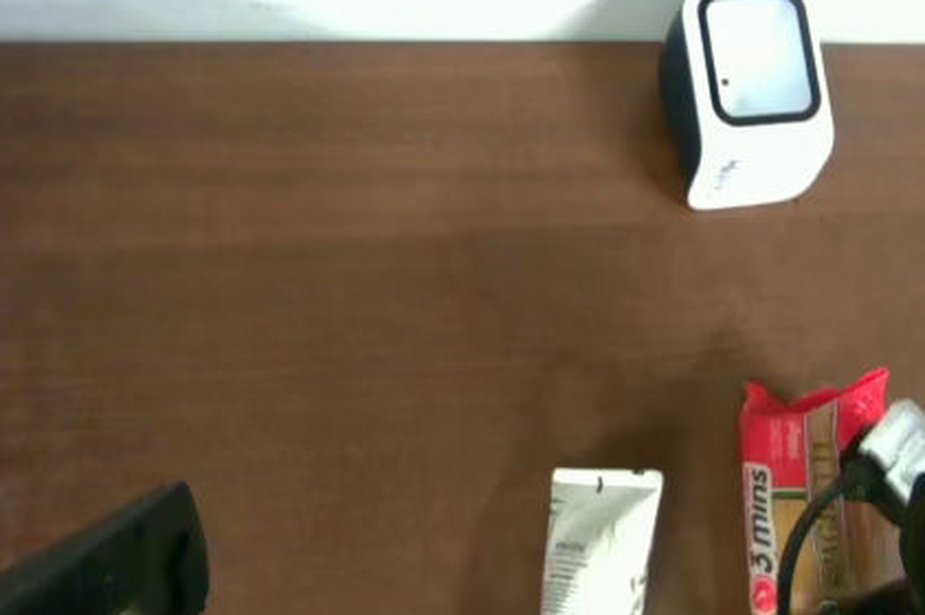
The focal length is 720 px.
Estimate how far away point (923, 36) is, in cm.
57.9
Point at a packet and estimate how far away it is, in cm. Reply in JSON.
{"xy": [798, 433], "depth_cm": 36.0}
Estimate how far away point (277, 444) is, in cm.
38.0
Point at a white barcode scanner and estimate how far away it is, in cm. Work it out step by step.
Pixel: (743, 88)
Opposite edges: (664, 107), (823, 75)
Apparent size = sqrt((823 - 664)^2 + (107 - 75)^2) = 162 px
True size ≈ 10.3 cm
Depth = focal length * true size / apparent size = 720 * 10.3 / 162 = 45.8 cm
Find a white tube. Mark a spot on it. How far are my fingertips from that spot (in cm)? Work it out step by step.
Where the fingertips would meet: at (553, 520), depth ≈ 9.5 cm
White tube: at (603, 497), depth ≈ 34.2 cm
Ahead = object depth - fingertip depth = 34.2 - 9.5 = 24.7 cm
Right of the fingertips ≈ 2.1 cm
Down from the fingertips ≈ 7.6 cm
Total distance = sqrt(ahead^2 + right^2 + down^2) = sqrt(24.7^2 + 2.1^2 + 7.6^2) = 25.9 cm
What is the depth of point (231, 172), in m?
0.441
